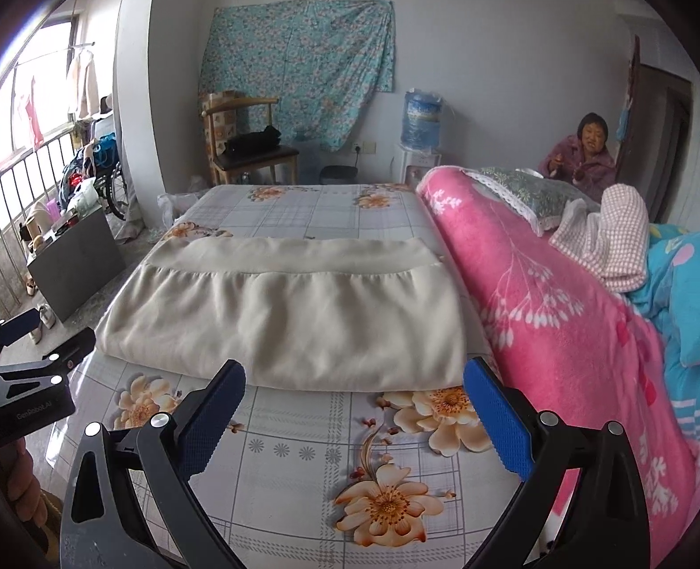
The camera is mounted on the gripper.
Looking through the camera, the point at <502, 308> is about 338 mm away.
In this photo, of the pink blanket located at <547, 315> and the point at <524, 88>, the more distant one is the point at <524, 88>.
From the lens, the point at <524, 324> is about 300 mm away.
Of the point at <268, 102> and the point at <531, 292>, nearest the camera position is the point at <531, 292>.
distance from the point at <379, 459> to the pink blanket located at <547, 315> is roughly 280 mm
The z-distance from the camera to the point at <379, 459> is 210 mm.
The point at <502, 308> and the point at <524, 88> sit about 2105 mm from each other.
